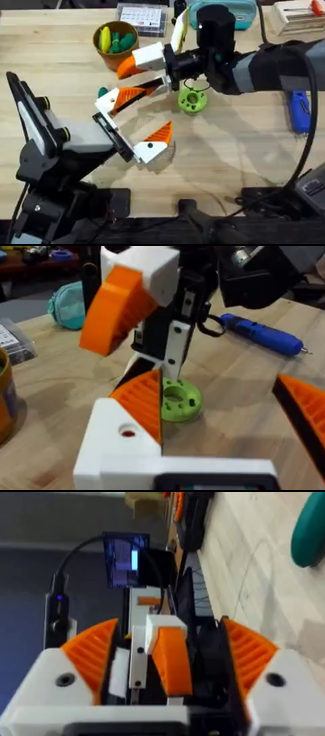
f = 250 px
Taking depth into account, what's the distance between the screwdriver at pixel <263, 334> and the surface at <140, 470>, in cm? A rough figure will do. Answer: ~48 cm
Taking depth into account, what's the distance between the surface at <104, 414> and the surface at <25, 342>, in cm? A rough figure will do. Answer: ~37 cm
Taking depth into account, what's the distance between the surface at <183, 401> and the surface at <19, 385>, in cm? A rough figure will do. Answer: ~25 cm
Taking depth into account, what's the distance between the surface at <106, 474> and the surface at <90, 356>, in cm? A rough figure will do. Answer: ~38 cm
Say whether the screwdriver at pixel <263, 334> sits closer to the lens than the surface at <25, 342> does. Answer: Nope
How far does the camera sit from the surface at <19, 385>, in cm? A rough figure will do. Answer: ~37 cm
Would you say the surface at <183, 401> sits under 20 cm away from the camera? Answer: Nope
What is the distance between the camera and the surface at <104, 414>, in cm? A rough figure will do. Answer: ~11 cm
